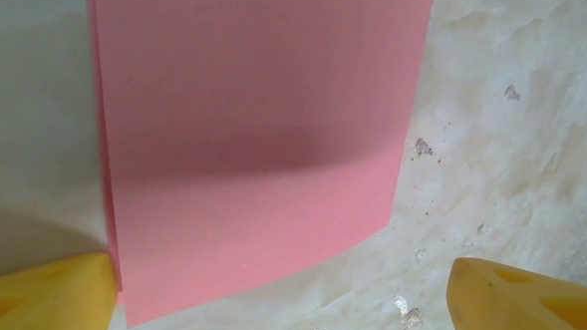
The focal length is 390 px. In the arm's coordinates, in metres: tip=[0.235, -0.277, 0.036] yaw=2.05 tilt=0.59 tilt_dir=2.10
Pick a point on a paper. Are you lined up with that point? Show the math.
Paper: at (265, 89)
Going straight down, the gripper lands at: (238, 224)
Gap right in the image: about 0.010 m
Gap up in the image: about 0.038 m
Image right, in the arm's axes = (cos(yaw), sin(yaw)) = (cos(2.05), sin(2.05)) = (-0.461, 0.887)
Image up, in the arm's axes = (-sin(yaw), cos(yaw)) = (-0.887, -0.461)
Move = gap right * image right + gap up * image up = 0.010 * (-0.461, 0.887) + 0.038 * (-0.887, -0.461) = (-0.038, -0.009) m
New position = tip + move = (0.235, -0.277) + (-0.038, -0.009) = (0.197, -0.286) m
Length of the move = sqrt((-0.038)^2 + (-0.009)^2) = 0.039 m
Lined up (within 0.02 m)? 0.039 >= 0.02, so no
